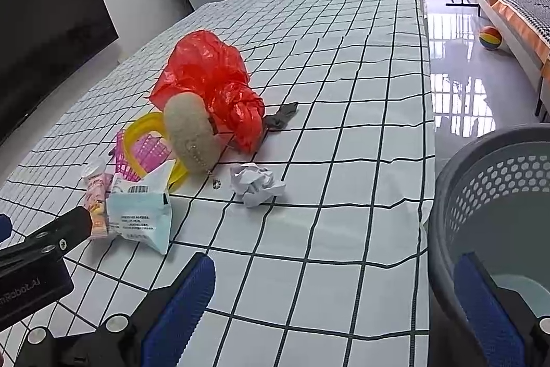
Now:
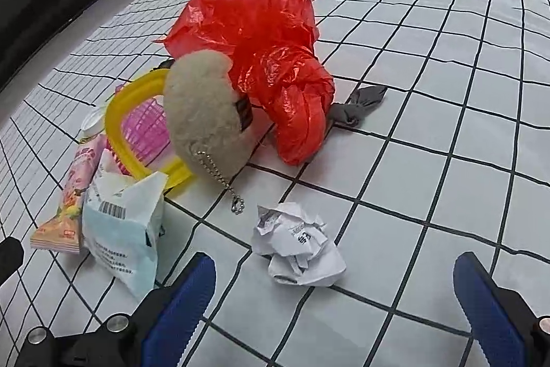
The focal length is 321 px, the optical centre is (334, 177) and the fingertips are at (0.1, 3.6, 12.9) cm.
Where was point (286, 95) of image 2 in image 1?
[237, 106]
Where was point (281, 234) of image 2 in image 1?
[247, 174]
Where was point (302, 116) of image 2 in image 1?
[247, 117]
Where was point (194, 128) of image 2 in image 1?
[186, 133]
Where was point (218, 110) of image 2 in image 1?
[199, 122]
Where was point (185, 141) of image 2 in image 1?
[182, 141]
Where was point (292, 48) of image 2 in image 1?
[236, 83]
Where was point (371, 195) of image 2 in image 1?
[297, 158]
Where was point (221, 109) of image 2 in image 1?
[201, 121]
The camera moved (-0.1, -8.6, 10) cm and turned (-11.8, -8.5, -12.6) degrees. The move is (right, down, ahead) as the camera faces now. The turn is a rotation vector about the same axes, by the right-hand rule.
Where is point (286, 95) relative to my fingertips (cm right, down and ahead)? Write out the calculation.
Same point in image 1: (237, 106)
Lens distortion: small
Without the rotation = (237, 106) rotated by (11.8, 8.5, 12.6) degrees = (307, 20)
Disparity in y = 20 - 95 = -75 px
Pixels from centre = 20 - 177 = -157 px
Depth = (focal length × move down - pixels from centre × move ahead) / disparity = (321 × (-8.6) - (-157) × 10) / (-75) = (-2760.6 - (-1570)) / (-75) = -1190.6 / (-75) = 15.9 cm
Right of the camera ≈ -2.5 cm
Down from the camera ≈ -4.2 cm
From the fingertips = (right, down, depth) - fingertips = (-2.5, -4.2, 15.9) - (0.1, 3.6, 12.9) = (-2.6, -7.8, 3.0) cm
Between the fingers? no
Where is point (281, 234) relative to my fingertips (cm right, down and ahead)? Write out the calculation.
Same point in image 1: (247, 174)
Lens distortion: small
Without the rotation = (247, 174) rotated by (11.8, 8.5, 12.6) degrees = (305, 94)
Disparity in y = 94 - 234 = -140 px
Pixels from centre = 94 - 177 = -83 px
Depth = (focal length × move down - pixels from centre × move ahead) / disparity = (321 × (-8.6) - (-83) × 10) / (-140) = (-2760.6 - (-830)) / (-140) = -1930.6 / (-140) = 13.8 cm
Right of the camera = (x - centre x) × depth / focal length = (281 - 334) × 13.8 / 321 = -2.3 cm
Down from the camera = (y - centre y) × depth / focal length = (234 - 177) × 13.8 / 321 = 2.5 cm
From the fingertips = (right, down, depth) - fingertips = (-2.3, 2.5, 13.8) - (0.1, 3.6, 12.9) = (-2.4, -1.1, 0.9) cm
Between the fingers? maybe
